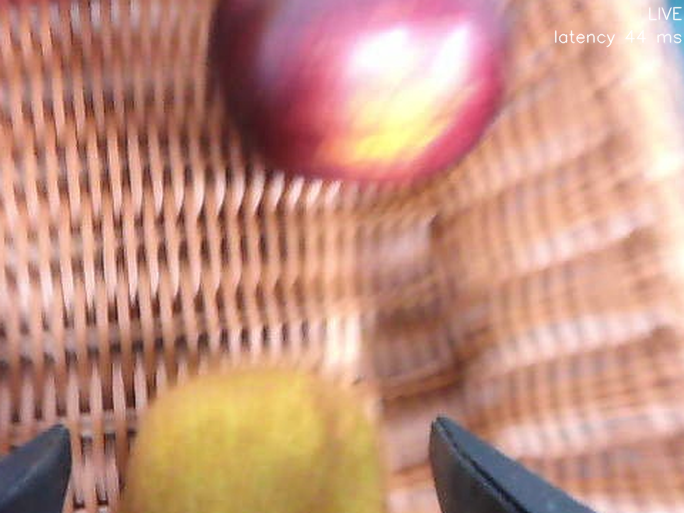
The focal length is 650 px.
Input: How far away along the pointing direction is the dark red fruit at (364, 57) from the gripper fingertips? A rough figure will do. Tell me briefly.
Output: 32 millimeters in the pointing direction.
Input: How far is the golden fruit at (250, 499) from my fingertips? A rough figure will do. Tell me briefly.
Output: My estimate: 16 millimeters.
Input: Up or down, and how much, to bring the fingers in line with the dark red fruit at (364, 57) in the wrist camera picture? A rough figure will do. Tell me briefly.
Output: 68 millimeters up.
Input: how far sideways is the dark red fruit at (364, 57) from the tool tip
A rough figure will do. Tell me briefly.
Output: Just about 21 millimeters to the right.
